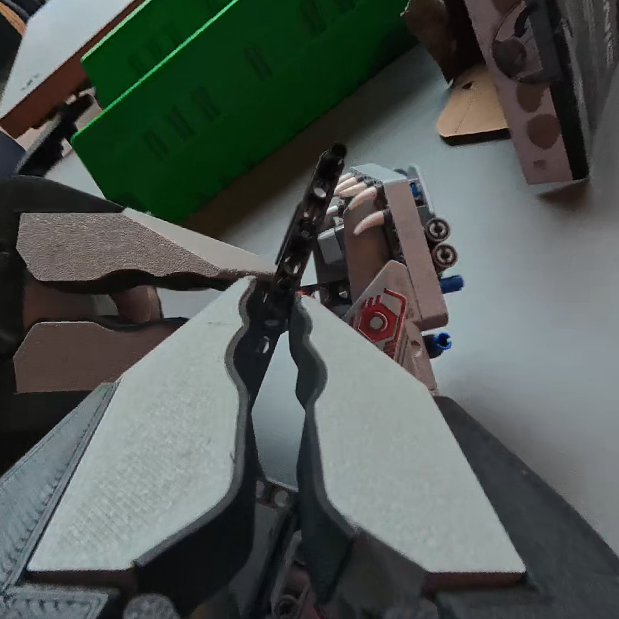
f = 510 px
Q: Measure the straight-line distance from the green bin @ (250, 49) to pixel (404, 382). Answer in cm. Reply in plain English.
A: Roughly 31.9 centimeters in a straight line.
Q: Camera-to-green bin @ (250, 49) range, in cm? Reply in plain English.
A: It's 34.9 centimeters away.
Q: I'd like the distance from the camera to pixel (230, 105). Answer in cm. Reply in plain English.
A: It's about 36.9 centimeters away.
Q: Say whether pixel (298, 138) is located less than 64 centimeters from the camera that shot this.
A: Yes
